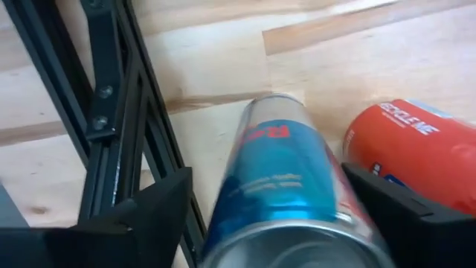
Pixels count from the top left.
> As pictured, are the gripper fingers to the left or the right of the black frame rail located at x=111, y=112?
right
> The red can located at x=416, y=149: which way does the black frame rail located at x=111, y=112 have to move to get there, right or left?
right
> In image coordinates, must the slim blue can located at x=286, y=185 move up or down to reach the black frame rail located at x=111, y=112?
up
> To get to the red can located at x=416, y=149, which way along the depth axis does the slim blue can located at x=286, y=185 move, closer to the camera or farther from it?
farther
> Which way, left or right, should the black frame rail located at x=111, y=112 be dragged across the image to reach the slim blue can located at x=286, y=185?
right
